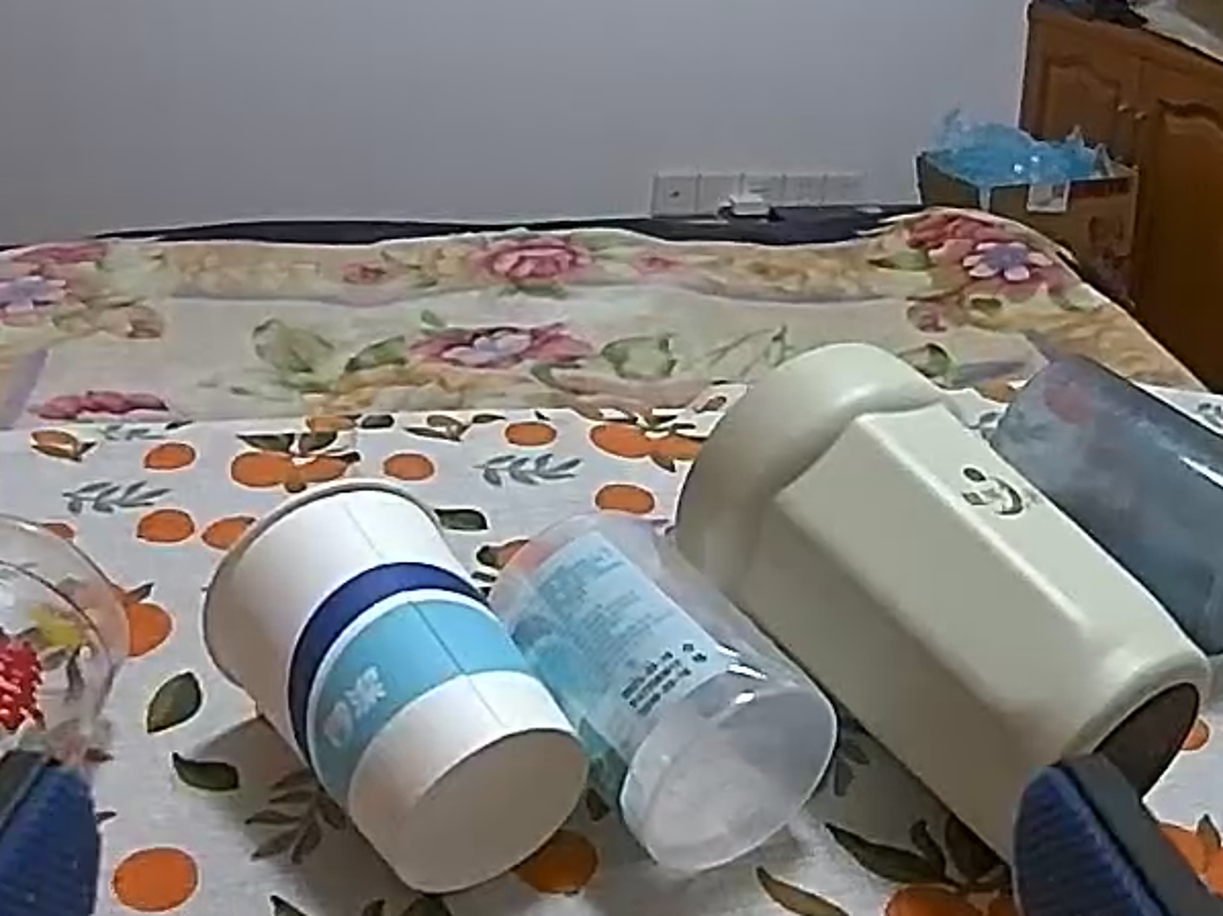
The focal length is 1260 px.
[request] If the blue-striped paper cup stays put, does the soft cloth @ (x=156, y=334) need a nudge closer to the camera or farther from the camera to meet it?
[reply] closer
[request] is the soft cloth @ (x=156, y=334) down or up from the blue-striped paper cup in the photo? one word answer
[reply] up
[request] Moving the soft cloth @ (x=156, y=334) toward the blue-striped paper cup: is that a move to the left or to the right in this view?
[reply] right
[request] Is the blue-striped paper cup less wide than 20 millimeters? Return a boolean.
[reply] false
